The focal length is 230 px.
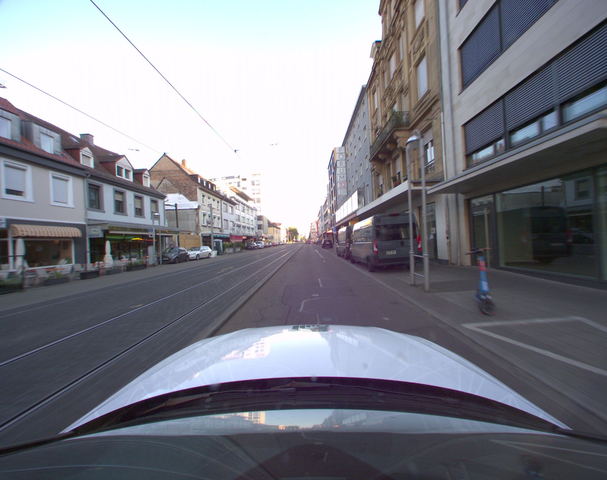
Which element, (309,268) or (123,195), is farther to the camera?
(123,195)

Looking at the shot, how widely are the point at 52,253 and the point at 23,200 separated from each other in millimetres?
5001

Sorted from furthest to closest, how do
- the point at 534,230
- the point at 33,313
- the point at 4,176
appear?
the point at 4,176 → the point at 534,230 → the point at 33,313

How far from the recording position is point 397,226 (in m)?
9.44

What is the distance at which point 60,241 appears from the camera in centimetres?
1593

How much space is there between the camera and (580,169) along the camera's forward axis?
18.4ft

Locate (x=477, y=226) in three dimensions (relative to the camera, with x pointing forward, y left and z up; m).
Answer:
(9.56, -7.15, 0.50)

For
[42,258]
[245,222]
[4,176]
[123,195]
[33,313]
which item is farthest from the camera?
[245,222]

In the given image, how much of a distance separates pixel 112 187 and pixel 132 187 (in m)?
2.00

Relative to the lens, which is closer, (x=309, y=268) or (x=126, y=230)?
(x=309, y=268)

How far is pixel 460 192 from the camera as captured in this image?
938cm

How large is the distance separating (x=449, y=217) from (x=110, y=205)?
81.2ft

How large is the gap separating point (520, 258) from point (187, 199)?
37.6 m

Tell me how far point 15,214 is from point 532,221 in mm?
26380

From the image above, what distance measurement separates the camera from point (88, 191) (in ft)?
56.6

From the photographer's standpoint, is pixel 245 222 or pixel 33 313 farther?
pixel 245 222

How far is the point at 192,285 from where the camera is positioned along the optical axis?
7964 millimetres

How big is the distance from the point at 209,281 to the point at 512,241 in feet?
41.5

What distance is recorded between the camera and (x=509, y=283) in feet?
20.9

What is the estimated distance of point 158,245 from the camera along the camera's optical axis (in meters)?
25.8

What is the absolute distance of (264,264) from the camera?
14243 millimetres

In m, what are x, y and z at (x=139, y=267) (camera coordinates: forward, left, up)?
(16.35, 12.09, -2.06)

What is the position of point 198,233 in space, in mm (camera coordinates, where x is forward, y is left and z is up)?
(34538, 16564, 828)
